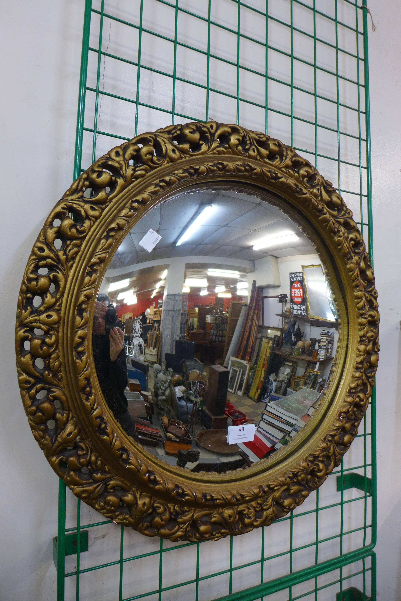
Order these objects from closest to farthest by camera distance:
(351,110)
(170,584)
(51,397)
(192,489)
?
(51,397)
(192,489)
(170,584)
(351,110)

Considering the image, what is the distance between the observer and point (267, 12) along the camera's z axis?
82 cm

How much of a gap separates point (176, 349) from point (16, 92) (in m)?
0.58

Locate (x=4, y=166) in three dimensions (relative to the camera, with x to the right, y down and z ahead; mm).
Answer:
(-370, -253, 599)

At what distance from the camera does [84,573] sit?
648mm

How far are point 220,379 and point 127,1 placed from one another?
835 millimetres

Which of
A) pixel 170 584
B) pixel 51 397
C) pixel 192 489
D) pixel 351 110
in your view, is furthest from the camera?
pixel 351 110

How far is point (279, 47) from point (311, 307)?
0.72 m

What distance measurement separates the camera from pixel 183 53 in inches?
29.3

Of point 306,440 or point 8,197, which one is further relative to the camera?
point 306,440

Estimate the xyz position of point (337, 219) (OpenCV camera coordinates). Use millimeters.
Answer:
(335, -198, 779)

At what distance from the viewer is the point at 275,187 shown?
709mm

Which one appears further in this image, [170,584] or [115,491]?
[170,584]

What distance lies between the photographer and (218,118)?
0.78 m

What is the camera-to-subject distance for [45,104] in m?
0.63

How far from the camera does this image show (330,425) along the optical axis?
2.47 ft

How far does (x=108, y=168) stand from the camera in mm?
572

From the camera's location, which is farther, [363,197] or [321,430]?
[363,197]

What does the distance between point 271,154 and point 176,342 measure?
46 cm

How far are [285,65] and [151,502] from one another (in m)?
1.11

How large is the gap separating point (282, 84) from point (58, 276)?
76 centimetres

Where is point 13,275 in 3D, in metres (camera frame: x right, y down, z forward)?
(-0.36, -0.05, 0.61)

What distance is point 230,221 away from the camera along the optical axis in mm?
671
